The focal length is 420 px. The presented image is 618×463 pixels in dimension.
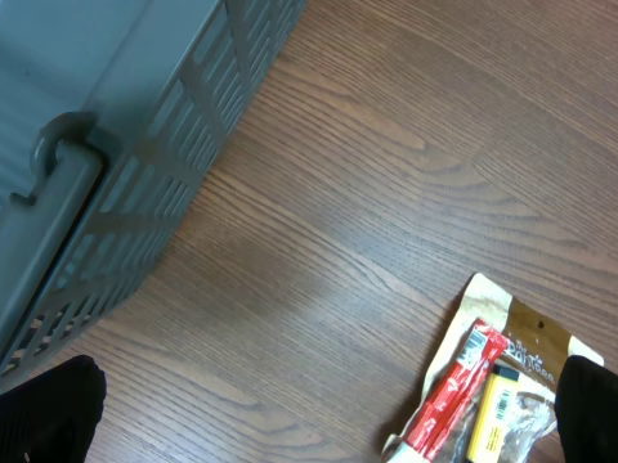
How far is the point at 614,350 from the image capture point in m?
0.397

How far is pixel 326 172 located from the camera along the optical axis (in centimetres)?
38.9

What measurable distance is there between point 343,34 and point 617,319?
385mm

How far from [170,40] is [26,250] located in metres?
0.083

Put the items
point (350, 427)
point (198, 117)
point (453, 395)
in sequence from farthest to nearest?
point (350, 427) > point (453, 395) > point (198, 117)

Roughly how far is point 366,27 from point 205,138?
0.691 ft

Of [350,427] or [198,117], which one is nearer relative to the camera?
[198,117]

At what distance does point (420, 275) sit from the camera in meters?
0.390

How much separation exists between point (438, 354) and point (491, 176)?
17.5cm

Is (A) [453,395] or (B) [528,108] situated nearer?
(A) [453,395]

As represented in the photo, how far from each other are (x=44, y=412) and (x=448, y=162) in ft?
1.239

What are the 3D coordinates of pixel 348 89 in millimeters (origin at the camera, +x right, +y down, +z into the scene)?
(37, -134, 392)

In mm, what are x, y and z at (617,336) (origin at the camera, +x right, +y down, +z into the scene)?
(303, 103, 398)

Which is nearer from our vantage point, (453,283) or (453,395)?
(453,395)

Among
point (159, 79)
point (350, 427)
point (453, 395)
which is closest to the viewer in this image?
point (159, 79)

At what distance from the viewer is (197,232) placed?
0.383 metres

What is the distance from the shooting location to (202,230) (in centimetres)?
38.3

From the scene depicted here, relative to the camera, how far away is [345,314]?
1.267ft

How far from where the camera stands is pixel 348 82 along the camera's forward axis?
0.392 meters

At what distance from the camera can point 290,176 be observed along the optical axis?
0.387 meters

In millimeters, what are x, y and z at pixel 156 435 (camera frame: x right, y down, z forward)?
(-137, 184, 378)

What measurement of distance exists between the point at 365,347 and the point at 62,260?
11.51 inches

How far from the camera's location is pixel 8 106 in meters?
0.373
